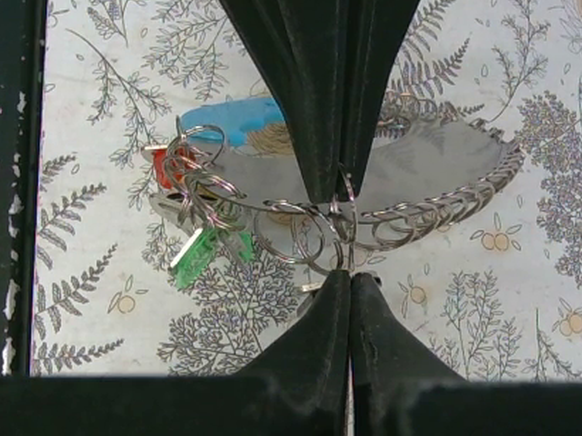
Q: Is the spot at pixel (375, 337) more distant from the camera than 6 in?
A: no
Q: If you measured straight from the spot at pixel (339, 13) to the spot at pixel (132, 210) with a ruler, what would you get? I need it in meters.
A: 0.175 m or so.
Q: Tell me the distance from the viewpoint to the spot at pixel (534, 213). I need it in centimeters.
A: Roughly 29.9 cm from the viewpoint.
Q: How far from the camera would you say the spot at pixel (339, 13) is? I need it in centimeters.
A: I'd say 11.8 cm.
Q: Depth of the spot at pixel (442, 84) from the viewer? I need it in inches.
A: Roughly 12.2 in from the viewpoint.
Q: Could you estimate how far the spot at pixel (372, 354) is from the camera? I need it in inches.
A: Maybe 3.5 in.
